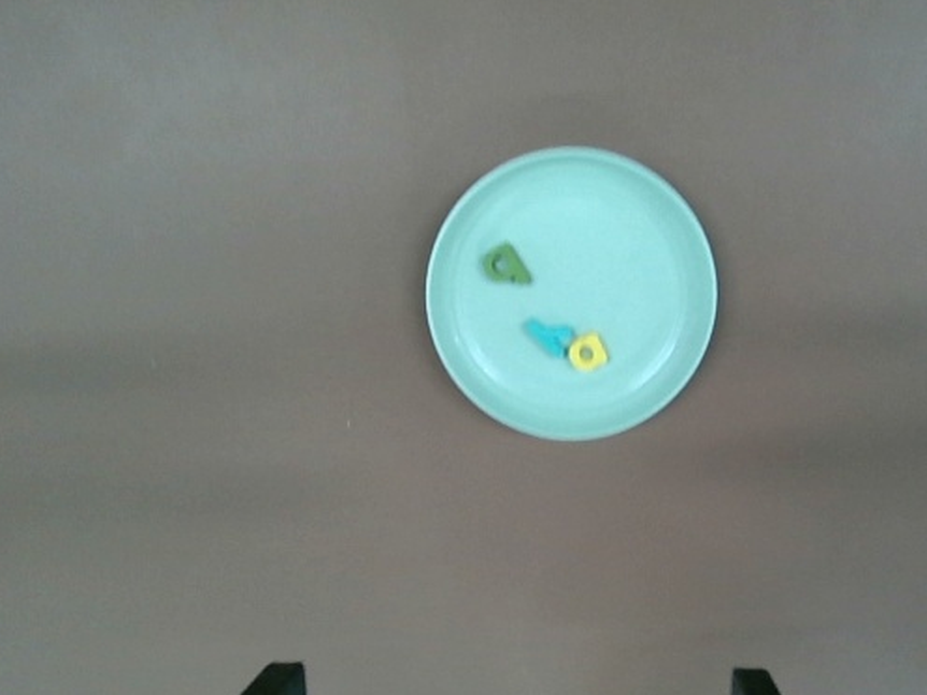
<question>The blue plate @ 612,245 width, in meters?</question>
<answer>Probably around 0.196m.</answer>
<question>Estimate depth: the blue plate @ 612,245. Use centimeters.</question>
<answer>50.0cm, roughly.</answer>
